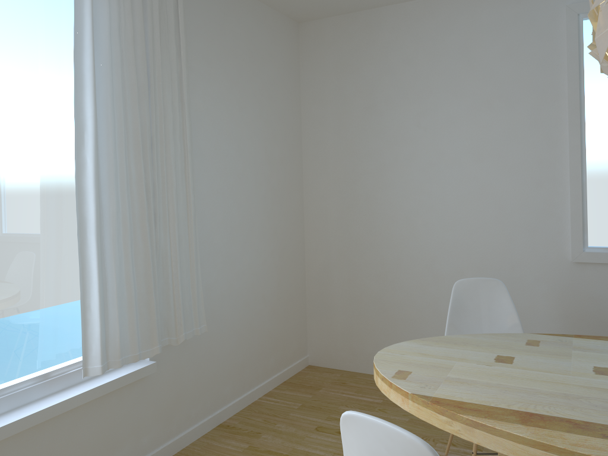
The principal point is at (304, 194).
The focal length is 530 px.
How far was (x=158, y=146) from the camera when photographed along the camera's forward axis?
2658mm

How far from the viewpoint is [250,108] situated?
11.5 ft

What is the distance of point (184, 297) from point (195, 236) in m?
0.33

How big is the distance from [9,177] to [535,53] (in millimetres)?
3047

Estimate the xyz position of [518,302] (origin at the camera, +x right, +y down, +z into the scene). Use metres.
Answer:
(1.39, 0.70, 3.42)

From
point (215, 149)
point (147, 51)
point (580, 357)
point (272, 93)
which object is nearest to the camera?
point (580, 357)

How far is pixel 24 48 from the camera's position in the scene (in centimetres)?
220

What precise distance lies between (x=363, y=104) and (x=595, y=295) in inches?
78.0

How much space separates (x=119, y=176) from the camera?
7.86 feet

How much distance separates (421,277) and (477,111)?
1207mm

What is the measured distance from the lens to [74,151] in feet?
7.88

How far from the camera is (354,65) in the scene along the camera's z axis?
3.93m

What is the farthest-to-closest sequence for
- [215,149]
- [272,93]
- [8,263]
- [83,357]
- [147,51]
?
[272,93] → [215,149] → [147,51] → [83,357] → [8,263]

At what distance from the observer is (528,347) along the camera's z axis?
2117 mm

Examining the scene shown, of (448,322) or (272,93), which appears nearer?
(448,322)

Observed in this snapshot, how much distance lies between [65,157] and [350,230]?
2.19m

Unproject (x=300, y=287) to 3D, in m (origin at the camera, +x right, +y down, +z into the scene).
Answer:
(-0.03, 0.72, 4.07)

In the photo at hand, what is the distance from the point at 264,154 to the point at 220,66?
0.71 metres

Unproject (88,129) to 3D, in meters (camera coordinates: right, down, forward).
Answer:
(-0.94, -0.28, 2.29)

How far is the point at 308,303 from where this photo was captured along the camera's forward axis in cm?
415

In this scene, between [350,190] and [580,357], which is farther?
[350,190]

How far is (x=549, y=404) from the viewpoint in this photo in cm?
157

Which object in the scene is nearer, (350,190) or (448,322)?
(448,322)
